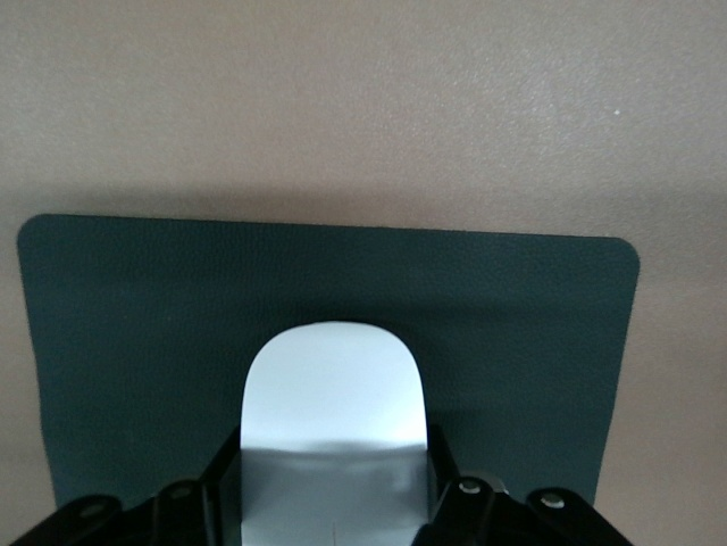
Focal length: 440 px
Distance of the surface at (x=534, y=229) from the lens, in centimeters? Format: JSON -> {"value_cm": 14.7}
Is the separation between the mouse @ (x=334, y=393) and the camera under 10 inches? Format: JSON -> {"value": true}
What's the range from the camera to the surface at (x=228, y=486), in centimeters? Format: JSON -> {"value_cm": 12.7}
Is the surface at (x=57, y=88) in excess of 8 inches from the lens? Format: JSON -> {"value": false}
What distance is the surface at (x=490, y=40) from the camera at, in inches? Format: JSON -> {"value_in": 5.2}
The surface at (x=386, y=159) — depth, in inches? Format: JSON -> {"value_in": 5.5}
